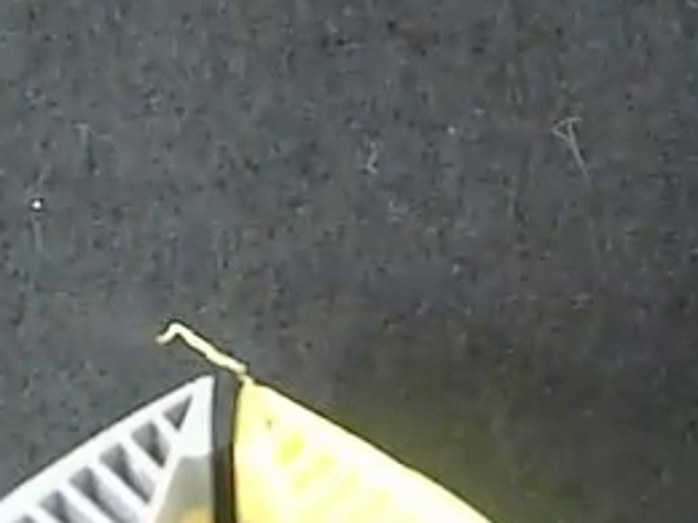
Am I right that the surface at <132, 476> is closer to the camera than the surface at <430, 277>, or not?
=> yes
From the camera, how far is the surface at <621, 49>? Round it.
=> 15 cm
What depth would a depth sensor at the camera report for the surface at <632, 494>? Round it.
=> 14 cm
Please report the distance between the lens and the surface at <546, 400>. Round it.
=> 15 cm
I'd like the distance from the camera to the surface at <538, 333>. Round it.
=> 15 cm
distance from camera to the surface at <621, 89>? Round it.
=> 15 cm
